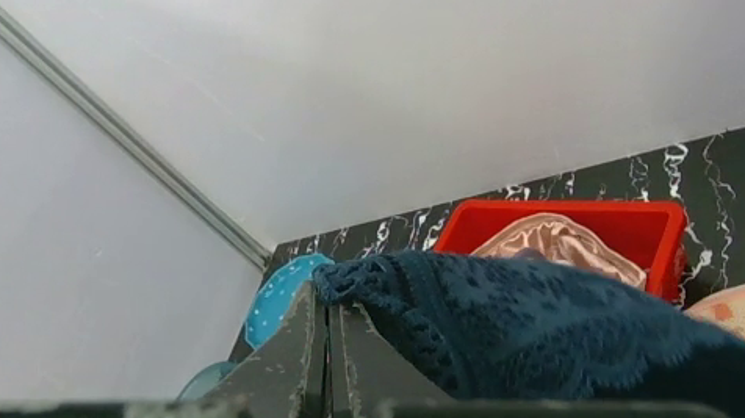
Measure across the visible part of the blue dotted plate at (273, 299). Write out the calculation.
Physical size ≈ 19.1 cm
Edge pixels: (244, 339), (313, 254)
Apparent size = sqrt((313 - 244)^2 + (339 - 254)^2) = 109 px
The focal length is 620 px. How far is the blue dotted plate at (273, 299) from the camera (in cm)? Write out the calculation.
Depth = focal length * physical size / apparent size = 620 * 19.1 / 109 = 108.6 cm
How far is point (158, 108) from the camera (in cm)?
100.0
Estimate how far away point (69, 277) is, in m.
0.953
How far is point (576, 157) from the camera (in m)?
0.839
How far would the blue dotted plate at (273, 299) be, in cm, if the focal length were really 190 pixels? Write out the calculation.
Depth = focal length * physical size / apparent size = 190 * 19.1 / 109 = 33.3 cm
